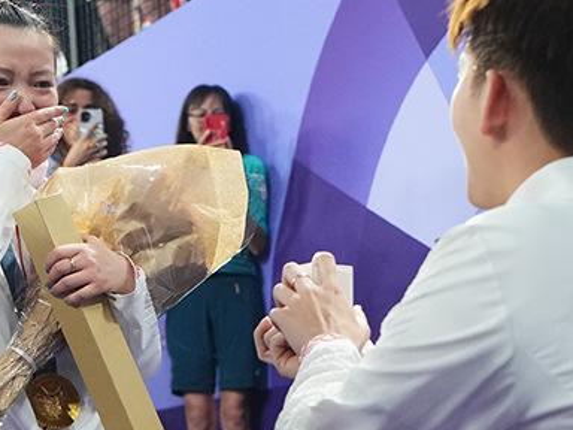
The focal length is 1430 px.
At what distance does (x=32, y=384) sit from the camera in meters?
2.26

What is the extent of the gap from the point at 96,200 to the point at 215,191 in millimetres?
204

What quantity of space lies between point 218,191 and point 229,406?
3334mm

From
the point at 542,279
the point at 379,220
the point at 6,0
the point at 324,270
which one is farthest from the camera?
the point at 379,220

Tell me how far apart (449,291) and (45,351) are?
92 cm

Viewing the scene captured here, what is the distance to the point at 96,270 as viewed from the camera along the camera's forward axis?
2152 millimetres

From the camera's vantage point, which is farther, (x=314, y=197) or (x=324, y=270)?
(x=314, y=197)

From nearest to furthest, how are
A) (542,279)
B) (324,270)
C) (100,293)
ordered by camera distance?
(542,279) → (324,270) → (100,293)

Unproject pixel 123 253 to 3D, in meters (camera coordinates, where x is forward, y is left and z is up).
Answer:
(2.31, 0.26, -0.06)

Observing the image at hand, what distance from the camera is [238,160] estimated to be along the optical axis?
2.44 metres

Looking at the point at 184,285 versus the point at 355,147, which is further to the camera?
the point at 355,147

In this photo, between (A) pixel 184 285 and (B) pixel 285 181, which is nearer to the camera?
(A) pixel 184 285

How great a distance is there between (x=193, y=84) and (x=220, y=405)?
156 centimetres

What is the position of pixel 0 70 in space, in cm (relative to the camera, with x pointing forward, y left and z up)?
(249, 50, 25)

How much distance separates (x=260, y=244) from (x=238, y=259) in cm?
16

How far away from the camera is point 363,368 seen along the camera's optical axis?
1.55m

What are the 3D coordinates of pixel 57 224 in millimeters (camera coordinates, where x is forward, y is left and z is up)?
(2170, 348, -15)

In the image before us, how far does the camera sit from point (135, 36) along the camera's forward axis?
23.0ft

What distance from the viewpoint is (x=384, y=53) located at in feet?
17.5

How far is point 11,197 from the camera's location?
231cm

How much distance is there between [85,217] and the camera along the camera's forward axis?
230 centimetres

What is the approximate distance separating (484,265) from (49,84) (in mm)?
1247

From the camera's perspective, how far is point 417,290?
155 centimetres
